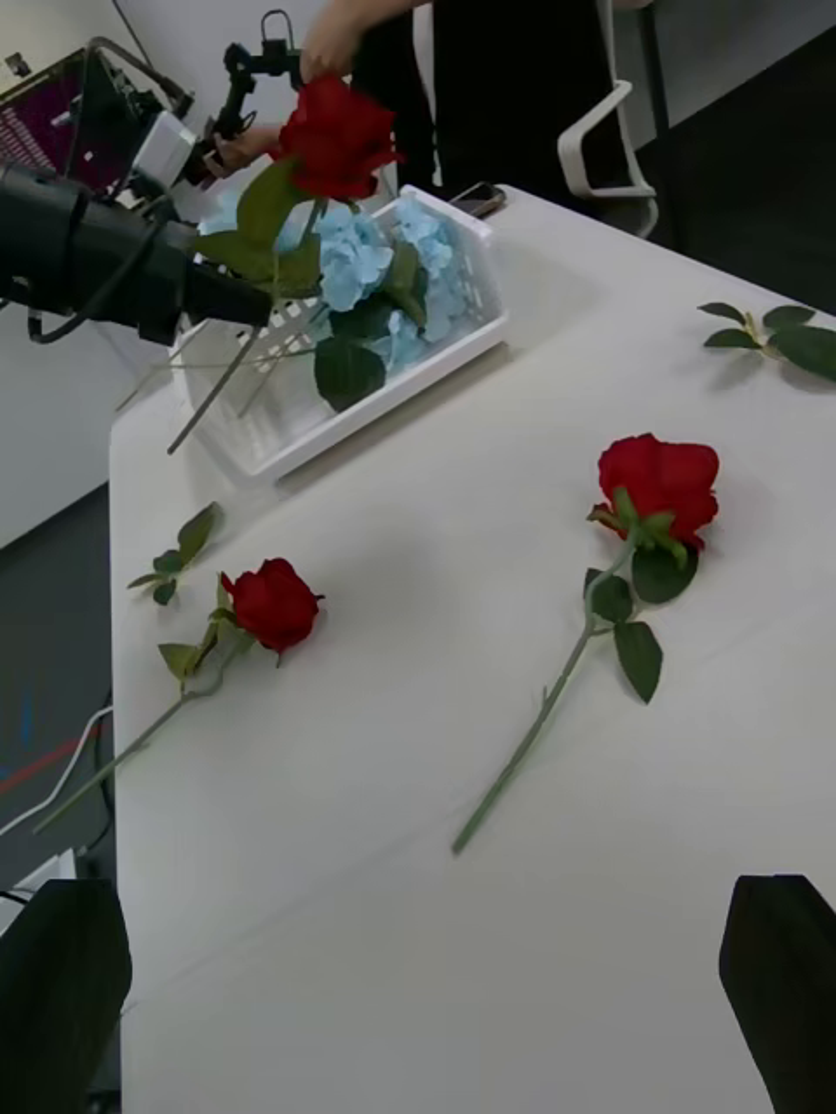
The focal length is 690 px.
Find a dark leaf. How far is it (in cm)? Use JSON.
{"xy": [640, 655], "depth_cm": 43.9}
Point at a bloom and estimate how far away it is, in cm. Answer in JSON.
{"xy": [653, 477], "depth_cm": 45.8}
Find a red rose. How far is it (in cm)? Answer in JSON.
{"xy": [274, 604], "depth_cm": 55.8}
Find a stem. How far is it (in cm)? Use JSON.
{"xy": [512, 768], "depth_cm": 43.2}
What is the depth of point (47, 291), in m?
0.437
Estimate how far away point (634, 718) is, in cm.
42.4
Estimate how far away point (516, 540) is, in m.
0.562
